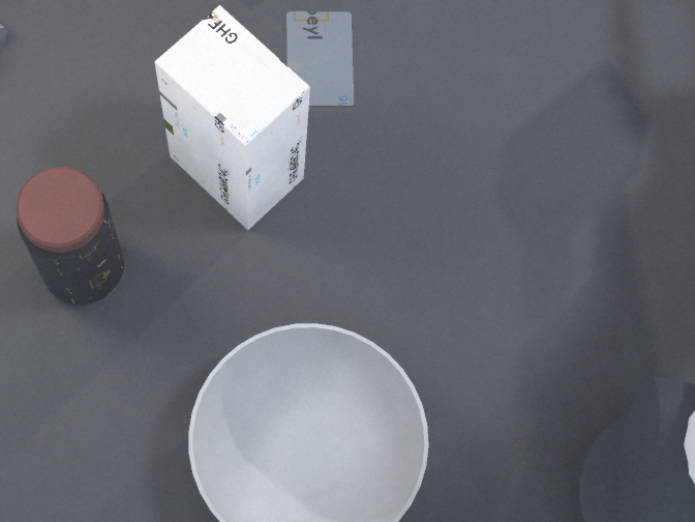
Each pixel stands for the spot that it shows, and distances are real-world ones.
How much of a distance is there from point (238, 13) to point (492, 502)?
0.448 m

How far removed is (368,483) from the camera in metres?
1.005

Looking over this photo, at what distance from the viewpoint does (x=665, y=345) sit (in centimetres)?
106.2

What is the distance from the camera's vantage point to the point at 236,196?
3.364ft

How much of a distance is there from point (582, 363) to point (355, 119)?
0.266 m

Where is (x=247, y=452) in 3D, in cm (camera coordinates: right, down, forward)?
(-7.4, 14.1, 101.0)

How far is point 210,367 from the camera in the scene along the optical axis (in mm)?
1035

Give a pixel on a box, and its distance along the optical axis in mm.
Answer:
(234,116), 922 mm

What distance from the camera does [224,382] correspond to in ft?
3.262

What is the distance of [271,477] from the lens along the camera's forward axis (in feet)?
3.303

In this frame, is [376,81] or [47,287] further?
[376,81]

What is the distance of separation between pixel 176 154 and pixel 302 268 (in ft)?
0.438

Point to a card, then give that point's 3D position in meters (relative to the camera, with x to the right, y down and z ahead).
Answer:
(322,55), at (-0.021, -0.169, 1.125)

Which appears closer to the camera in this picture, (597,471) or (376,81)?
(597,471)

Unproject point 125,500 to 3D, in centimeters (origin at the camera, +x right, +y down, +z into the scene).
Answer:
(-16.3, 17.6, 99.9)

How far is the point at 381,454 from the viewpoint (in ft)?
3.312

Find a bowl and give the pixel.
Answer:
(308,430)

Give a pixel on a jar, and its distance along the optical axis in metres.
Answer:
(70,234), 0.924 metres

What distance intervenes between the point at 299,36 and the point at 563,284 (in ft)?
0.973

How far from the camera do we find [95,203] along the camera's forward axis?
0.932m
